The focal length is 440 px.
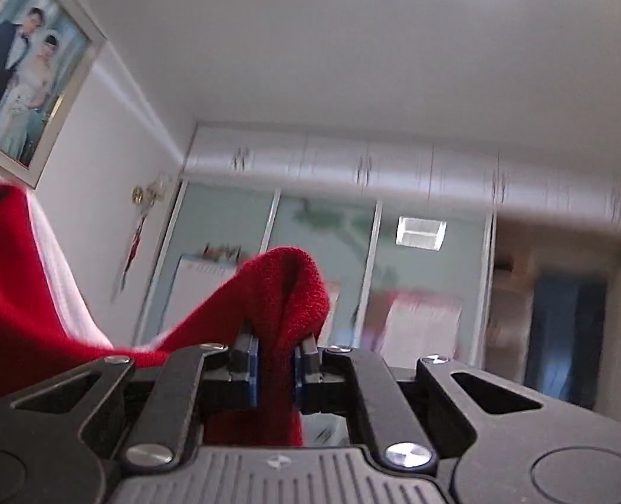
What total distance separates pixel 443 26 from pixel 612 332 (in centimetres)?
245.2

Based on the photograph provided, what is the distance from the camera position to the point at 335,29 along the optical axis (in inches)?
80.58

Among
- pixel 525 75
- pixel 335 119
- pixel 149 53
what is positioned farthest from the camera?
pixel 335 119

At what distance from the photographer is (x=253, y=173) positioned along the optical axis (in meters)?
2.880

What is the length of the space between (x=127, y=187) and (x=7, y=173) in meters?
0.911

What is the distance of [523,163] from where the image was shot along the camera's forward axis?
2.546 m

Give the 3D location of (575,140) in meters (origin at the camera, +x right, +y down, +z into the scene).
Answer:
(1.647, -0.657, 2.300)

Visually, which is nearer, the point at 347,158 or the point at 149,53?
the point at 149,53

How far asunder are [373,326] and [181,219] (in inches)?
57.38

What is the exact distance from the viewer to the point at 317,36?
2.123 metres

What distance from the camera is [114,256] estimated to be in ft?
7.914

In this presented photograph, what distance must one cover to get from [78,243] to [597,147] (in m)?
3.092

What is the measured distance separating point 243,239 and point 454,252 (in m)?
1.315

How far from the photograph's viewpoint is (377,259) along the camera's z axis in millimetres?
2591

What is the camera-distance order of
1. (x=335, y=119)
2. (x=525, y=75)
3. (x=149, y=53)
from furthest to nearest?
(x=335, y=119) → (x=149, y=53) → (x=525, y=75)

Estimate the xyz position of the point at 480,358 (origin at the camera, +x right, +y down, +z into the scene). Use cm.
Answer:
(95.8, 60.2, 229.5)

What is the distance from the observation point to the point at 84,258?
85.14 inches

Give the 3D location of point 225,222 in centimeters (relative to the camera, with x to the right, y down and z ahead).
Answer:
(-55.5, -19.2, 284.5)

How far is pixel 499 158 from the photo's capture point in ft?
8.487

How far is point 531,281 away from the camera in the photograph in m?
2.534

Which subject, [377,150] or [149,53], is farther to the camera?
[377,150]

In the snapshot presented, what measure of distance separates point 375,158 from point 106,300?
188.1cm
